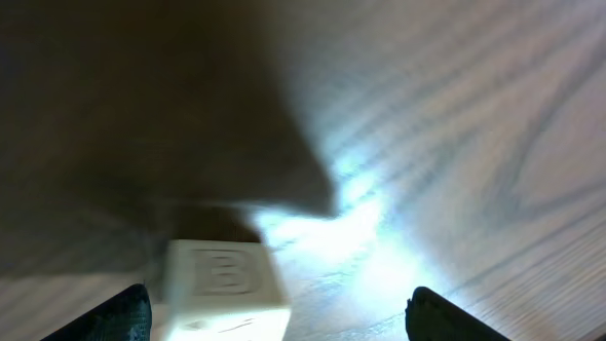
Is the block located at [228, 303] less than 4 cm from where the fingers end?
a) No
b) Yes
b
